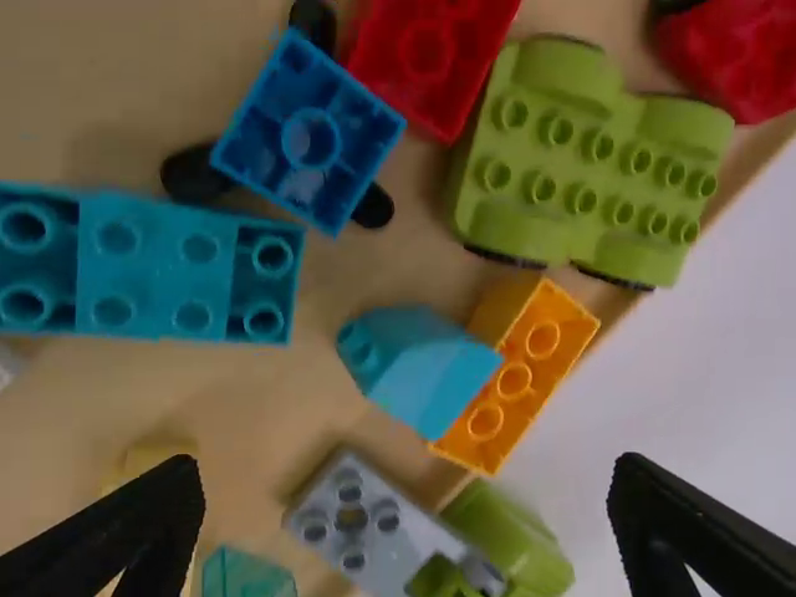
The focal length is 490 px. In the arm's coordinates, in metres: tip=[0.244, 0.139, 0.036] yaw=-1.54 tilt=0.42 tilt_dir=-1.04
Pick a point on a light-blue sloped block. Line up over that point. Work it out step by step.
Light-blue sloped block: pixel (423, 366)
Where the gripper would land: (349, 385)
Gap right in the image: about 0.019 m
Gap up in the image: about 0.006 m
Image right, in the arm's axes = (cos(yaw), sin(yaw)) = (cos(-1.54), sin(-1.54)) = (0.031, -1.000)
Image up, in the arm's axes = (-sin(yaw), cos(yaw)) = (1.000, 0.031)
Move = gap right * image right + gap up * image up = 0.019 * (0.031, -1.000) + 0.006 * (1.000, 0.031) = (0.007, -0.019) m
Target = tip + move = (0.244, 0.139) + (0.007, -0.019) = (0.251, 0.120) m
Length of the move = sqrt(0.007^2 + (-0.019)^2) = 0.02025 m
Already lined up (within 0.02 m)? 0.02025 >= 0.02, so no
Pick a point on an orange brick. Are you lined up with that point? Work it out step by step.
Orange brick: pixel (535, 361)
Where the gripper would land: (349, 385)
Gap right in the image: about 0.065 m
Gap up in the image: about -0.003 m
Image right, in the arm's axes = (cos(yaw), sin(yaw)) = (cos(-1.54), sin(-1.54)) = (0.031, -1.000)
Image up, in the arm's axes = (-sin(yaw), cos(yaw)) = (1.000, 0.031)
Move = gap right * image right + gap up * image up = 0.065 * (0.031, -1.000) + (-0.003) * (1.000, 0.031) = (-0.001, -0.065) m
Target = tip + move = (0.244, 0.139) + (-0.001, -0.065) = (0.243, 0.074) m
Length of the move = sqrt((-0.001)^2 + (-0.065)^2) = 0.065 m
Lined up (within 0.02 m)? 0.065 >= 0.02, so no
